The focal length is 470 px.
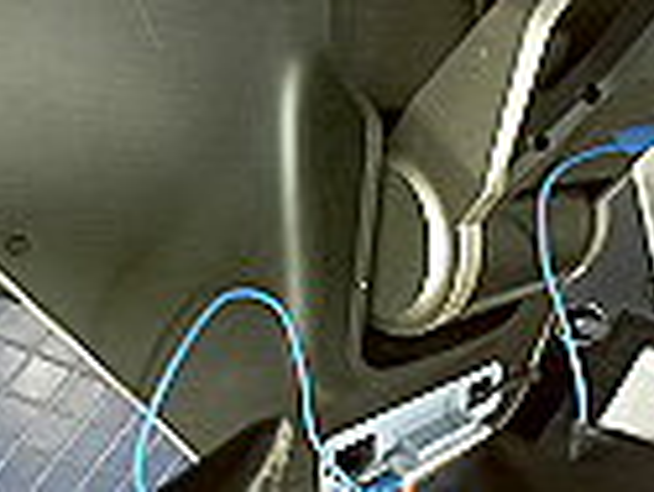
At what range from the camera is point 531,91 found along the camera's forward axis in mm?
228

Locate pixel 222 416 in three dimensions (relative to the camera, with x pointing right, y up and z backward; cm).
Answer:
(-6.5, -10.7, -29.2)

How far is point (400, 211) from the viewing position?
10.73 inches

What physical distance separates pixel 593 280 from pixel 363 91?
1297 millimetres

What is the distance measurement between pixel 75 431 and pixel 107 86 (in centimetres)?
50.9

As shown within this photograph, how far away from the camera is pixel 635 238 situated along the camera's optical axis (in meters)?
1.464

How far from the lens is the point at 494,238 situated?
10.69 inches

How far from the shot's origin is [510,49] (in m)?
0.226

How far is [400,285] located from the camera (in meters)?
0.280

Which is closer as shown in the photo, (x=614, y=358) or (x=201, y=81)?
(x=201, y=81)

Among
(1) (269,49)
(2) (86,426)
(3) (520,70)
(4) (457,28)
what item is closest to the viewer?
(3) (520,70)

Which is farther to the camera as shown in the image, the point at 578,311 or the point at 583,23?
the point at 578,311

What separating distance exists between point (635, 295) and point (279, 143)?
175.1 centimetres

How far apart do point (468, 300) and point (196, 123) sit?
18.2 centimetres

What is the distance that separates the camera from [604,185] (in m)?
0.318

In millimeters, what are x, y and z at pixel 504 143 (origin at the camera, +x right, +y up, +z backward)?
(88, 50, -231)

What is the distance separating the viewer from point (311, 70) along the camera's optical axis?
28.1 centimetres
